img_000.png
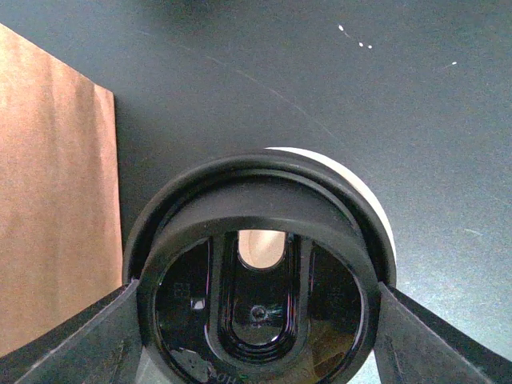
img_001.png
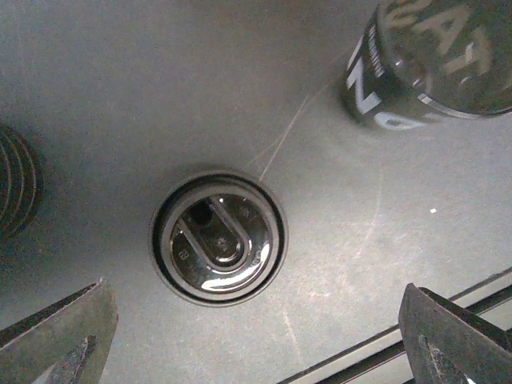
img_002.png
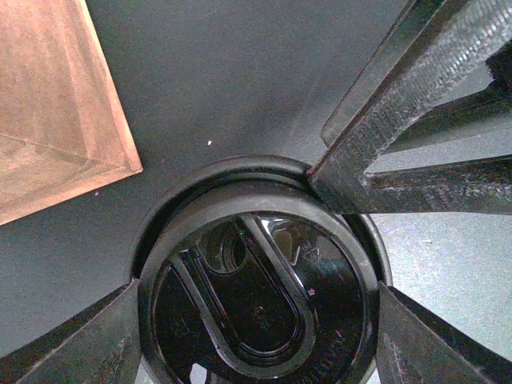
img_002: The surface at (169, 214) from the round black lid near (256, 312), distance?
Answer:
Just about 1.6 inches.
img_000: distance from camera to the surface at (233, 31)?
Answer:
10.1 inches from the camera.
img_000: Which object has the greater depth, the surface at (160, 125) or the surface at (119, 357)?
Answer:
The surface at (160, 125) is further.
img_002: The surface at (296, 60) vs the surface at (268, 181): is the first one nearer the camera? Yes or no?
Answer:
No.
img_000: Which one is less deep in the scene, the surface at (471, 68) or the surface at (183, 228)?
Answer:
The surface at (183, 228), it seems.
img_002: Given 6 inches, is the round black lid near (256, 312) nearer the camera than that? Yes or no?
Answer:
Yes.
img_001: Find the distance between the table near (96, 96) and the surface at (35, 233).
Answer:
Close to 4.1 inches.
